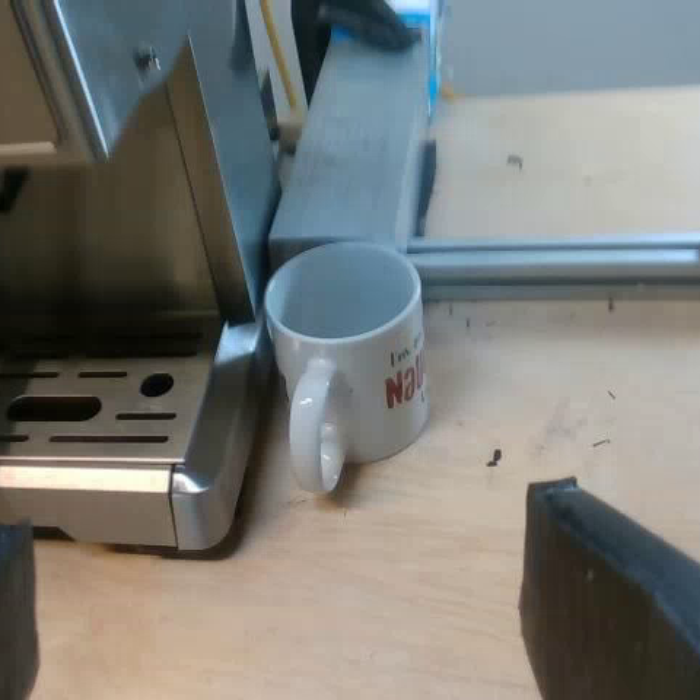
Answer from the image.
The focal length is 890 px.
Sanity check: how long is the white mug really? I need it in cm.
12.1
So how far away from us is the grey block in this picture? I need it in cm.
58.1
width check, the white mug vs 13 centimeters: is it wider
nope
